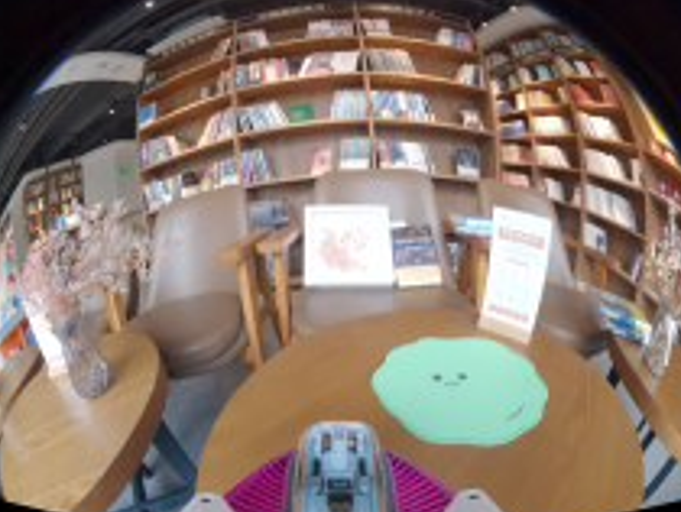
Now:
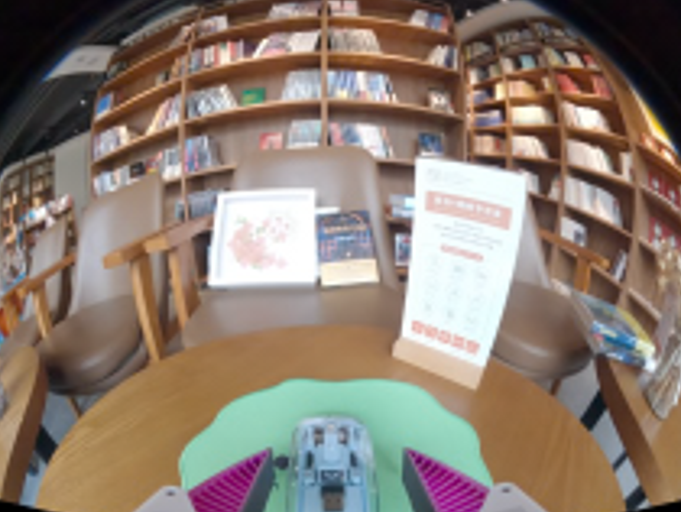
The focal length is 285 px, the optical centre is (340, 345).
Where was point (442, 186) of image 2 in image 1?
[507, 224]
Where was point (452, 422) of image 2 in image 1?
[518, 358]
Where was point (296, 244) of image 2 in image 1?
[375, 252]
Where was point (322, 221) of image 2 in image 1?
[395, 234]
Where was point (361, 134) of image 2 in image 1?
[405, 151]
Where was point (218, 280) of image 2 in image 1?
[311, 280]
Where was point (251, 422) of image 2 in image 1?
[409, 359]
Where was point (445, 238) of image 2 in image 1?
[509, 254]
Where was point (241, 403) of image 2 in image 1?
[397, 350]
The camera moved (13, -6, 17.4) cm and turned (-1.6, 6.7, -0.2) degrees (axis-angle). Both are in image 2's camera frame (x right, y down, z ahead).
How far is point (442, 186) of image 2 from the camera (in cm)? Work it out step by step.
Match in image 1: (507, 224)
Lens distortion: too large to triangulate
Depth by eye: about 21.4 cm
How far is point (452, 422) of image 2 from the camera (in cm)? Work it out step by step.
Match in image 1: (518, 358)
Lens distortion: too large to triangulate
Depth by eye: about 23.8 cm
